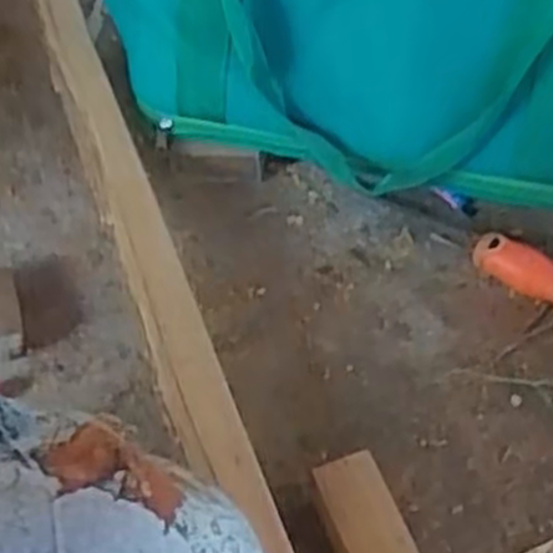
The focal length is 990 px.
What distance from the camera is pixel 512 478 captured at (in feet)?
2.032

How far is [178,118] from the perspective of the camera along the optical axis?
2.553 ft

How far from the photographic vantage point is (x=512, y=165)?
72.7cm

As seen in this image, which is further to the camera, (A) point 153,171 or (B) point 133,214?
(A) point 153,171

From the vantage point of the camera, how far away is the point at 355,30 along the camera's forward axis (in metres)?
0.735

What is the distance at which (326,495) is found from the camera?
56.7 centimetres

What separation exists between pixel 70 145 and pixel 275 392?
0.290 meters

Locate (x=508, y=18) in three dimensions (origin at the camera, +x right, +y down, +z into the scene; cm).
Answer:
(16.3, -18.0, 70.2)

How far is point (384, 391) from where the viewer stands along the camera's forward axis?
0.665 m

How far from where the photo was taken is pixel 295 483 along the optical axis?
2.031 feet

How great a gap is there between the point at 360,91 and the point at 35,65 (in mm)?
298

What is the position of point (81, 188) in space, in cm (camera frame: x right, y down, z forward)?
(-15.1, -6.7, 79.3)

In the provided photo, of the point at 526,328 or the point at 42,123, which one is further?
the point at 42,123

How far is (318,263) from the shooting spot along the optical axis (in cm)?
74.4

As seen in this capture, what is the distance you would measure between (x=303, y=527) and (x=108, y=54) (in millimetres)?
487

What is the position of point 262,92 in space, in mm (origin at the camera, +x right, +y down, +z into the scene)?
(-10, -133, 742)

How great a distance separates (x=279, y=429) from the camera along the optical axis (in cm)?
64.4

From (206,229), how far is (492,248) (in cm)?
21.7

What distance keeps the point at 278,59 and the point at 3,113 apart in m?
0.261

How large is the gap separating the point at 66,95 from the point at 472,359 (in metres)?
0.388
